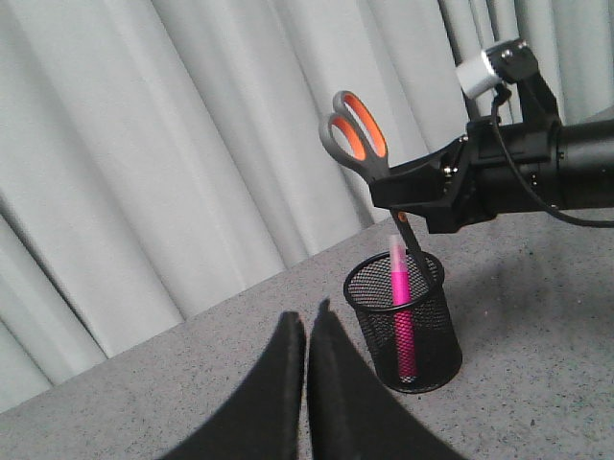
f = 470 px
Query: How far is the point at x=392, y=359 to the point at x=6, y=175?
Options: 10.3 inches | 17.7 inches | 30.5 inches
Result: 17.7 inches
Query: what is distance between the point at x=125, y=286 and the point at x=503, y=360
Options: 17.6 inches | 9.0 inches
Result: 17.6 inches
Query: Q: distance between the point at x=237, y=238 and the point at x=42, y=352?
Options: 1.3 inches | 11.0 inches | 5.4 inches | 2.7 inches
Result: 11.0 inches
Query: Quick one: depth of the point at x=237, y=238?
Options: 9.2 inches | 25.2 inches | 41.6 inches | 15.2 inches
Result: 25.2 inches
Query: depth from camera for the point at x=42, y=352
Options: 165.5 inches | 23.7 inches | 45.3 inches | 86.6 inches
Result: 23.7 inches
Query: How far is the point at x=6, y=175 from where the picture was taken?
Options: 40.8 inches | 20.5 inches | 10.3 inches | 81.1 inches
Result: 20.5 inches
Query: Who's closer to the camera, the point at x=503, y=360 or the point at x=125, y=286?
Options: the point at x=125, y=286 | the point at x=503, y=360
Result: the point at x=503, y=360
